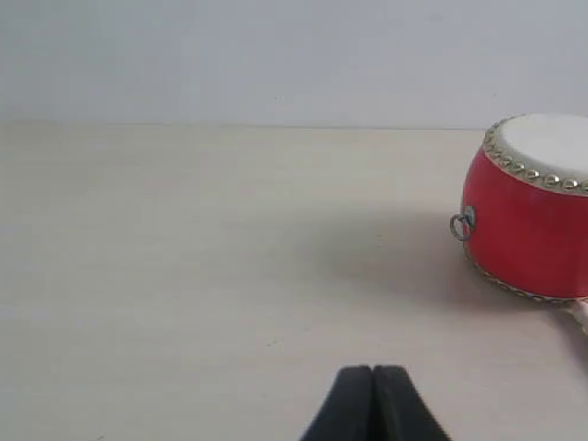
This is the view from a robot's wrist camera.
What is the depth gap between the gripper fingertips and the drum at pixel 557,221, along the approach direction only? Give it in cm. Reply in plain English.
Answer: Along the gripper's pointing direction, the drum at pixel 557,221 lies ahead of the fingertips by 25.7 centimeters.
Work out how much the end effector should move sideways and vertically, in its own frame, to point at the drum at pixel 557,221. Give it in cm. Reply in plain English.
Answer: In the gripper's own frame, pointing the fingers straight at the drum at pixel 557,221 calls for a shift of 12.2 centimeters right and 3.9 centimeters down.
